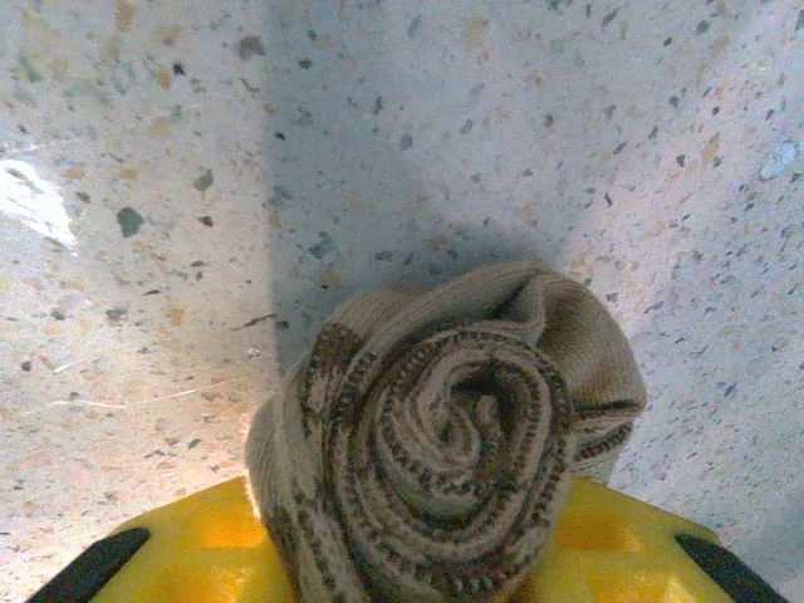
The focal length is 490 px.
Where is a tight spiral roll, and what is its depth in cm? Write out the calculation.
Position in the image: (466, 426)
Endpoints: (315, 340), (551, 534)
Size in pixels = √((551 - 315)² + (534 - 340)²) = 306 px
Actual size ≈ 4.3 cm
Depth = focal length × actual size / size in pixels = 490 × 4.3 / 306 = 6.9 cm
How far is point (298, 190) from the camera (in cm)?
7.2
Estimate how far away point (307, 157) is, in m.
0.069
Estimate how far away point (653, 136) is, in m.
0.084
